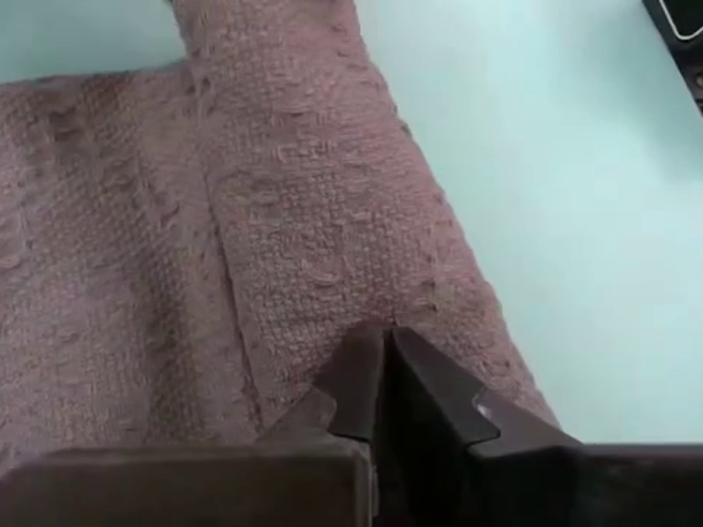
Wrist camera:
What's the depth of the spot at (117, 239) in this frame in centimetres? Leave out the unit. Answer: 12.6
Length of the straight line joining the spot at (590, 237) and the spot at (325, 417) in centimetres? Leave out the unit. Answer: 13.7
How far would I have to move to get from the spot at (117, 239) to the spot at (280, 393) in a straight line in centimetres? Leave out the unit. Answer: 6.4
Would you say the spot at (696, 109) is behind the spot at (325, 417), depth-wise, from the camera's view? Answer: yes
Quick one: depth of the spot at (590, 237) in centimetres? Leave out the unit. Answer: 16.6
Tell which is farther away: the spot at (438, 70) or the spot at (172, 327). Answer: spot at (438, 70)
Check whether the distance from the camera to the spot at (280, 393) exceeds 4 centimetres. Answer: yes
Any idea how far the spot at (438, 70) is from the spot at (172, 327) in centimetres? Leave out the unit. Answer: 13.1
